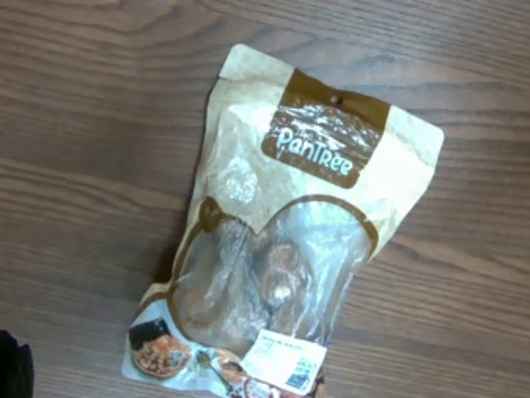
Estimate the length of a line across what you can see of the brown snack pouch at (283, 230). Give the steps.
True size ≈ 21.4 cm
Edge pixels: (217, 394), (339, 92)
Size in the image = sqrt((339 - 217)^2 + (394 - 92)^2) = 326 px
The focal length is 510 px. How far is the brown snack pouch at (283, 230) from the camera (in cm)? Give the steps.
Distance from the camera = focal length * true size / size in the image = 510 * 21.4 / 326 = 33.5 cm
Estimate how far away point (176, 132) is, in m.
0.343
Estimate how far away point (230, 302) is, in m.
0.320
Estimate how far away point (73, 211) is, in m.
0.344
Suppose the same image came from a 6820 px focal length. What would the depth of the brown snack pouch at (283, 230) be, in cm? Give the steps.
Distance from the camera = focal length * true size / size in the image = 6820 * 21.4 / 326 = 447.7 cm
